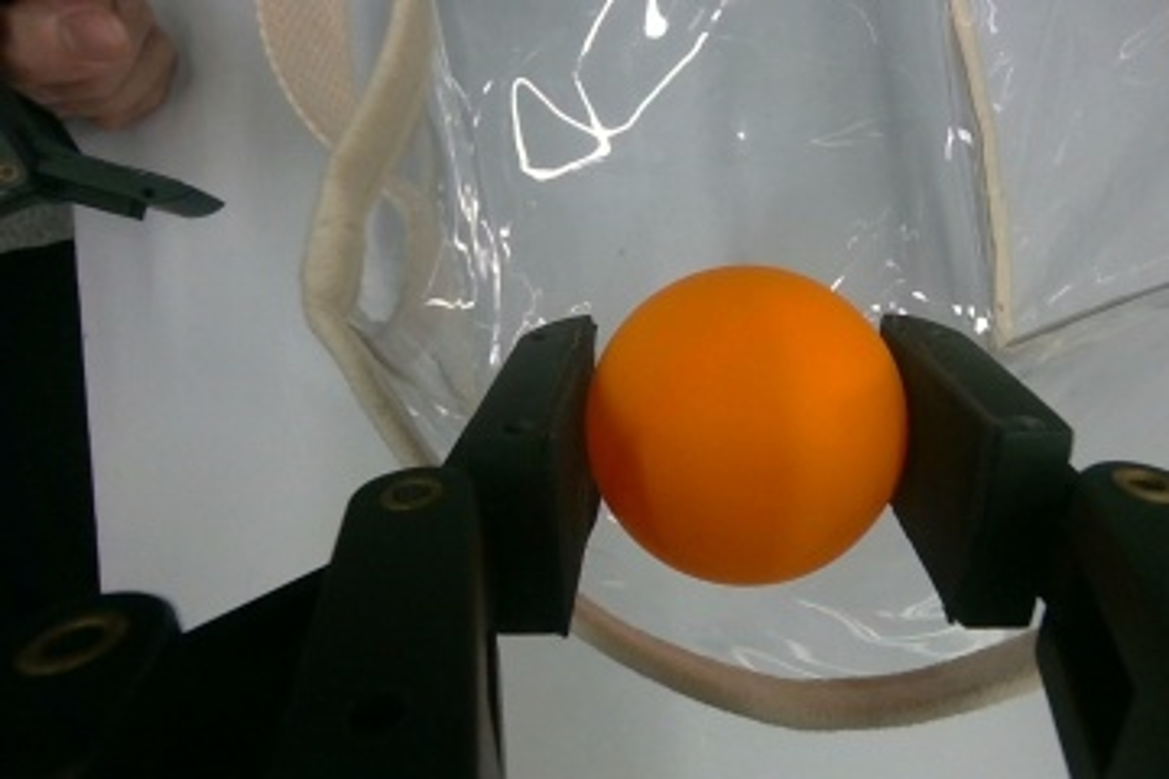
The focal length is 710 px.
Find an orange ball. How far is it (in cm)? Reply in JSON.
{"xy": [748, 417], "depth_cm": 8.7}
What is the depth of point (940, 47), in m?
0.312
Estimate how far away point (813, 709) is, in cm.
9.4
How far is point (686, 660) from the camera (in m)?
0.094
